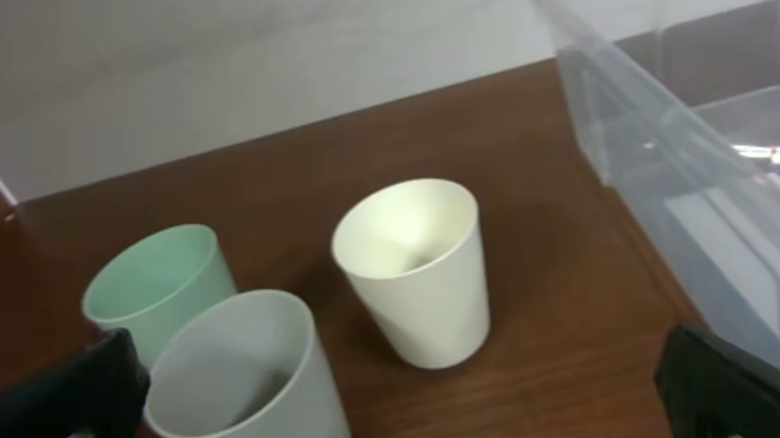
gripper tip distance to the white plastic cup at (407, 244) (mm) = 229
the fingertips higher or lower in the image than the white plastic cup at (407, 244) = lower
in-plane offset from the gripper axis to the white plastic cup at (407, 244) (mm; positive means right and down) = (1, 114)
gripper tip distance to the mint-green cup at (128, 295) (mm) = 290
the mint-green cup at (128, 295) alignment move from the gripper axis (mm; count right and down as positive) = (-168, 144)
